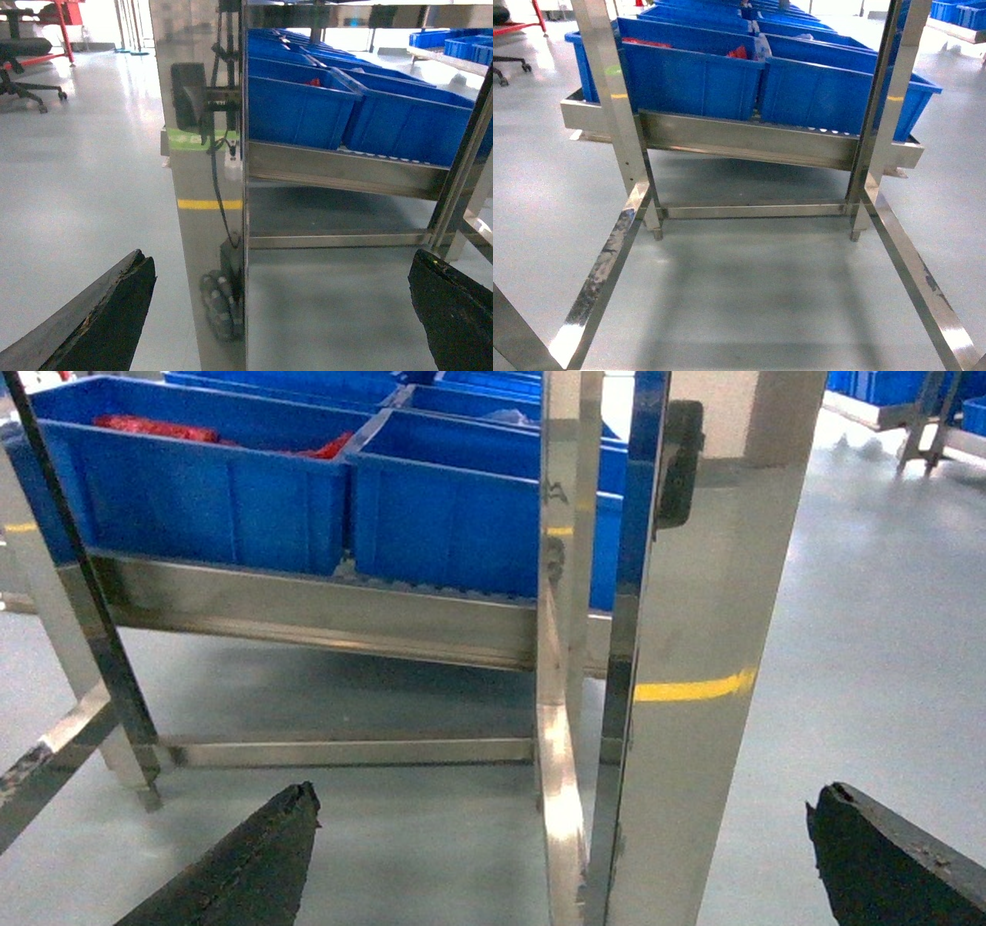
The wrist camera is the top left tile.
**Question:** What distance separates the surface at (322, 141) from the surface at (402, 185)?
**Answer:** roughly 260 mm

**Question:** In this picture, how far from the camera is the surface at (371, 77)?
**Answer:** Depth: 1090 mm.

**Question:** From the surface at (436, 90), how far is the surface at (371, 77)?
**Answer:** ~245 mm

**Question:** Tell me the distance between the camera and the surface at (354, 104).
**Answer:** 839 mm or so.

**Question:** what is distance of the surface at (436, 90) to the camera
**Answer:** It's roughly 1104 mm from the lens.

**Question:** I'm wondering how far the surface at (436, 230) is from the surface at (121, 281).
**Answer:** ~990 mm

**Question:** Give me the range from the camera to the surface at (322, 141).
**Answer:** The surface at (322, 141) sits about 856 mm away.

